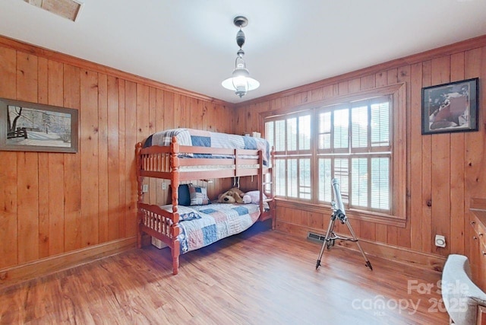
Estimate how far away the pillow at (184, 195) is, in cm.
355.5
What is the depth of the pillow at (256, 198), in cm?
379.7
